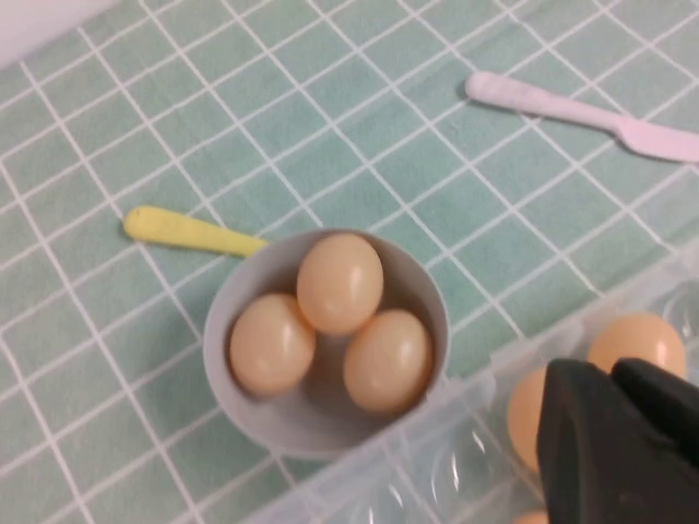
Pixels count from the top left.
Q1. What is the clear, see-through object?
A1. It is a transparent plastic container.

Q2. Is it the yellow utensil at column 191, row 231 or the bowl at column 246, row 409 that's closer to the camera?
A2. The bowl.

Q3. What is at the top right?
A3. It is a pink plastic utensil, possibly a knife or spreader.

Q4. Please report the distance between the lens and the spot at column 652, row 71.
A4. 43.9 cm.

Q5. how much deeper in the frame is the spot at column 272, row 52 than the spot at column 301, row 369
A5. 15.5 cm.

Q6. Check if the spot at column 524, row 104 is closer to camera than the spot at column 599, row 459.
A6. No.

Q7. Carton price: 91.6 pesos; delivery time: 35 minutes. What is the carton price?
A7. The carton price is 91.6 pesos.

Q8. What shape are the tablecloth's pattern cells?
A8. Squares

